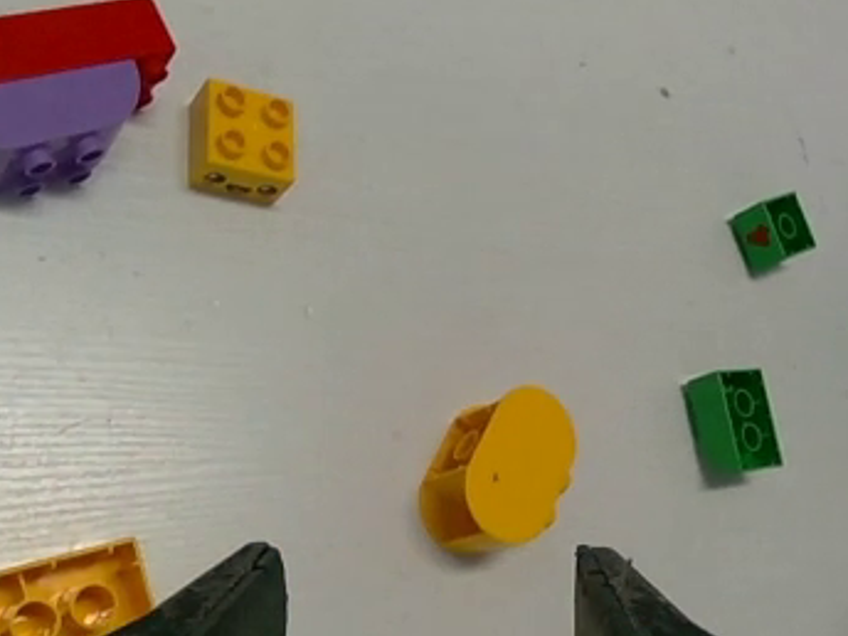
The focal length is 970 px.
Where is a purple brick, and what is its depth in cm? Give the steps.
Pixel: (6, 139)
Edge pixels: (21, 79), (40, 188)
Size in pixels = sqrt((40 - 21)**2 + (188 - 79)**2) = 111 px
Real size ~ 3.1 cm
Depth = focal length * real size / size in pixels = 970 * 3.1 / 111 = 27.1 cm
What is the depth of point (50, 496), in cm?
28.8
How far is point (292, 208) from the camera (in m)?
0.355
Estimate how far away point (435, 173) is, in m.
0.397
